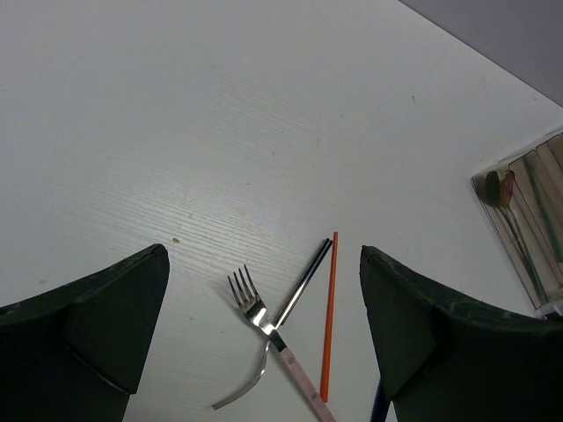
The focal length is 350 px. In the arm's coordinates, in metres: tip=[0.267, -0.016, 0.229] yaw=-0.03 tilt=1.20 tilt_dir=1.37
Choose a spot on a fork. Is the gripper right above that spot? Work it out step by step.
Fork: at (249, 301)
Spot straight below the gripper: (185, 287)
Error right in the image ≈ 0.065 m
Error up in the image ≈ -0.012 m
Image right, in the arm's axes = (cos(yaw), sin(yaw)) = (cos(-0.03), sin(-0.03)) = (1.000, -0.030)
Image up, in the arm's axes = (-sin(yaw), cos(yaw)) = (0.030, 1.000)
Move = error right × image right + error up × image up = 0.065 × (1.000, -0.030) + (-0.012) × (0.030, 1.000) = (0.065, -0.014) m
Goal = tip + move = (0.267, -0.016) + (0.065, -0.014) = (0.332, -0.030) m
Length of the move = √(0.065² + (-0.014)²) = 0.066 m
Lined up (within 0.02 m)? 0.066 ≥ 0.02, so no
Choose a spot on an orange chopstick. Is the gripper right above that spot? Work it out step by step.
Orange chopstick: at (325, 375)
Spot straight below the gripper: (185, 287)
Error right in the image ≈ 0.155 m
Error up in the image ≈ -0.089 m
Image right, in the arm's axes = (cos(yaw), sin(yaw)) = (cos(-0.03), sin(-0.03)) = (1.000, -0.030)
Image up, in the arm's axes = (-sin(yaw), cos(yaw)) = (0.030, 1.000)
Move = error right × image right + error up × image up = 0.155 × (1.000, -0.030) + (-0.089) × (0.030, 1.000) = (0.152, -0.094) m
Goal = tip + move = (0.267, -0.016) + (0.152, -0.094) = (0.419, -0.110) m
Length of the move = √(0.152² + (-0.094)²) = 0.179 m
Lined up (within 0.02 m)? 0.179 ≥ 0.02, so no
